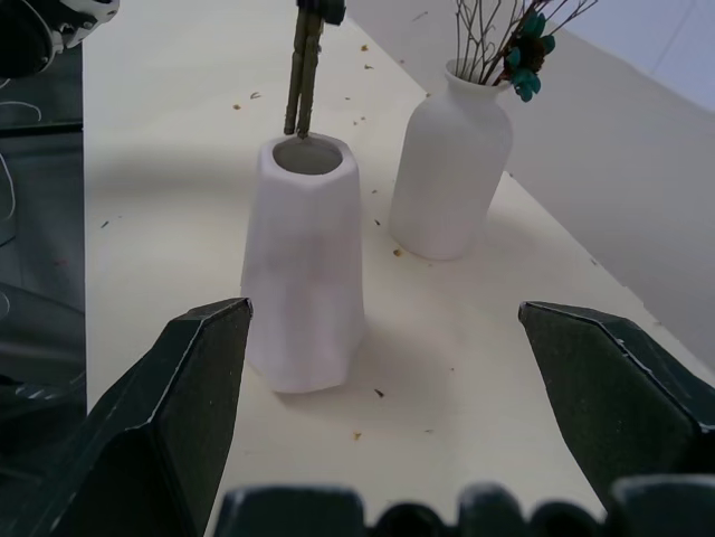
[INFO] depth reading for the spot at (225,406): 82 mm.
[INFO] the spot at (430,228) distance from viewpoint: 339 mm.
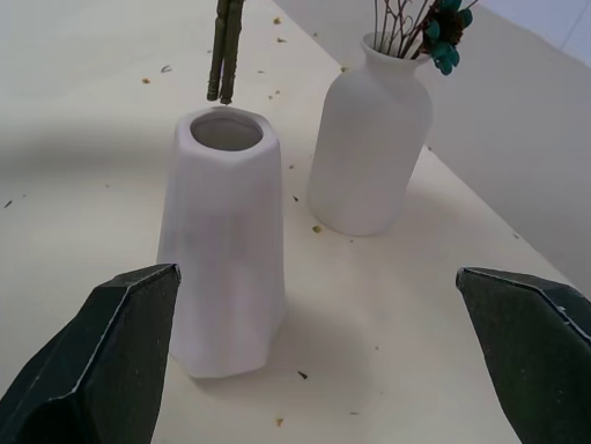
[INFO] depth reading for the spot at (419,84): 303 mm.
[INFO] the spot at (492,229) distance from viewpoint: 398 mm.
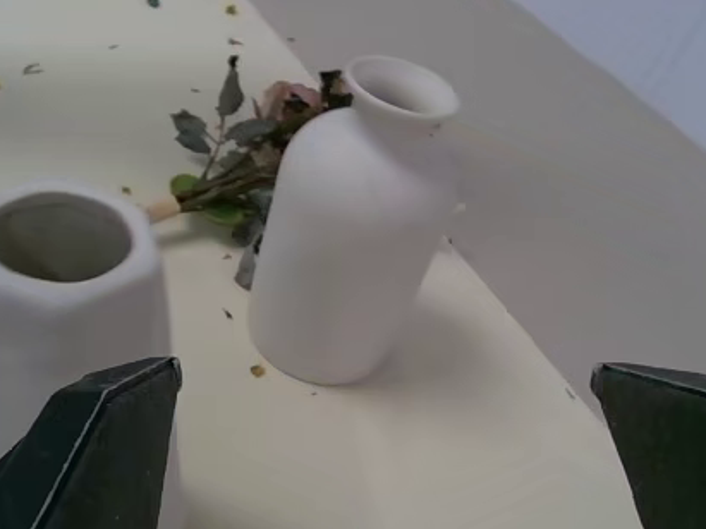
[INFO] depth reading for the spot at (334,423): 311 mm.
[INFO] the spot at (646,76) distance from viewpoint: 740 mm.
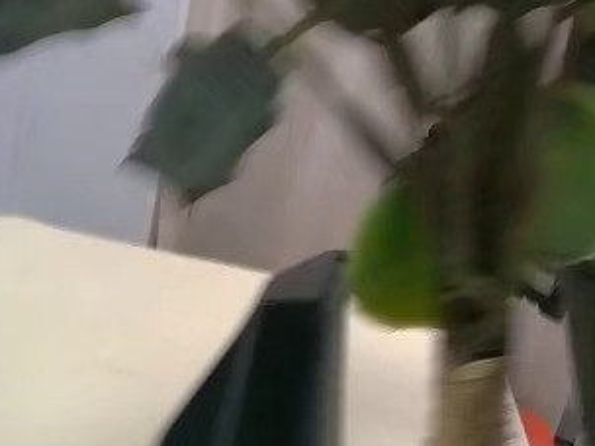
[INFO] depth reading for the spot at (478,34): 81 mm.
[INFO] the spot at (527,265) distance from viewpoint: 90 mm.
